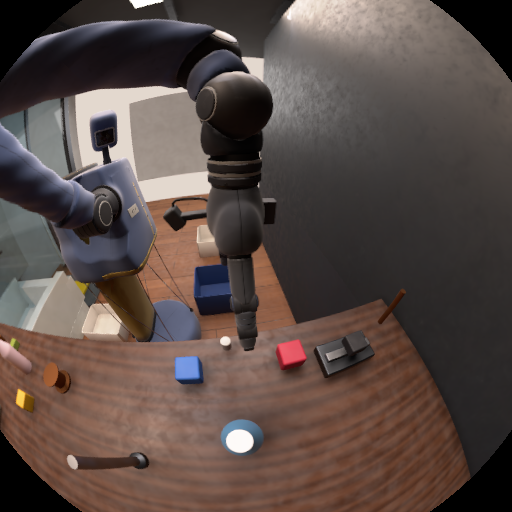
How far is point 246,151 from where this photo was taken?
0.17 m

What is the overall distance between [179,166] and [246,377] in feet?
22.80

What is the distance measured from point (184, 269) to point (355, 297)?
178.2cm

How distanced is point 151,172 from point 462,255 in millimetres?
7497

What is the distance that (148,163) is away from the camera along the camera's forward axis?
5.35 metres

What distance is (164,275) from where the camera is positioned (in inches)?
75.16

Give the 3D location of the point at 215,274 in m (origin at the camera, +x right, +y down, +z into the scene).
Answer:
(-0.390, 0.178, 1.760)

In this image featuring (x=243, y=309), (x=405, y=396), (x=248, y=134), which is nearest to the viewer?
(x=248, y=134)

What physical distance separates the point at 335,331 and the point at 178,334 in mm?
1091

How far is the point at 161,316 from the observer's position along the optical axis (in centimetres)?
126.9

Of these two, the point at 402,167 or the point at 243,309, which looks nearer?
the point at 243,309

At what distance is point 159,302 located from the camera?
1.37 metres

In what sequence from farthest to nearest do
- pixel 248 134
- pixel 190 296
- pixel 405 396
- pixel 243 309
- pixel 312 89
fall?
1. pixel 190 296
2. pixel 312 89
3. pixel 405 396
4. pixel 243 309
5. pixel 248 134

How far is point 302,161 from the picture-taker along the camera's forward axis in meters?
1.07

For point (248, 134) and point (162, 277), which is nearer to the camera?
point (248, 134)

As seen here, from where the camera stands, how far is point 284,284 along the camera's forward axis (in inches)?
67.99

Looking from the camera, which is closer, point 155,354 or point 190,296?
point 155,354

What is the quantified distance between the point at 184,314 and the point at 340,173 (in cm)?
137.1

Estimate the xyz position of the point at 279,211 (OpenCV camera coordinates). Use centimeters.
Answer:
(21.2, -40.1, 163.9)

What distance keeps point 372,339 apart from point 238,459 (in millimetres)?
487

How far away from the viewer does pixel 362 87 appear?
42.6 centimetres

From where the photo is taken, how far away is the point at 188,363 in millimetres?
359

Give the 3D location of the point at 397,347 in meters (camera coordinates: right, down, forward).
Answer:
(0.444, 0.287, 0.417)
